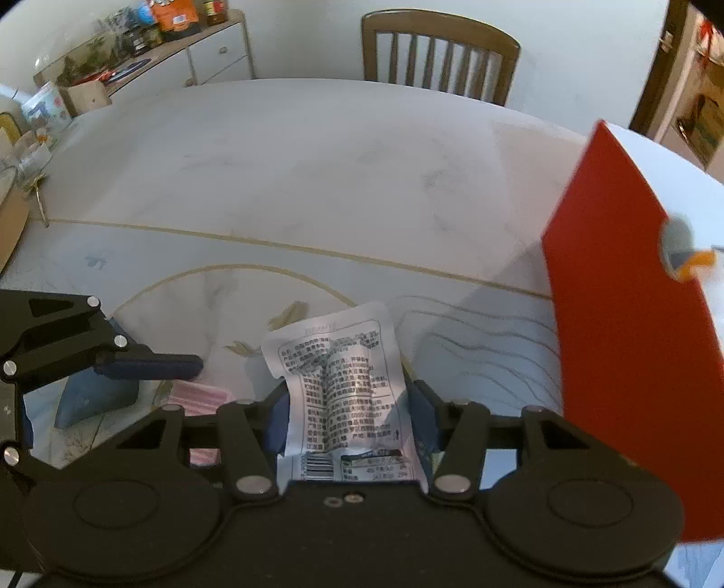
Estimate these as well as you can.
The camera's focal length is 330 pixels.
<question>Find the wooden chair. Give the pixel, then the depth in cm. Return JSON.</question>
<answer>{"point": [445, 27], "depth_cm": 66.4}</answer>
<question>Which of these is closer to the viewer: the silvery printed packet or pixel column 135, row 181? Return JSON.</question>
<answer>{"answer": "silvery printed packet"}</answer>
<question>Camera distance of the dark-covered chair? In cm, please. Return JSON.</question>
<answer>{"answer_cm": null}</answer>
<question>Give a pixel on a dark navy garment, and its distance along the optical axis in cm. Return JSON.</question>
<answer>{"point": null, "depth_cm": null}</answer>
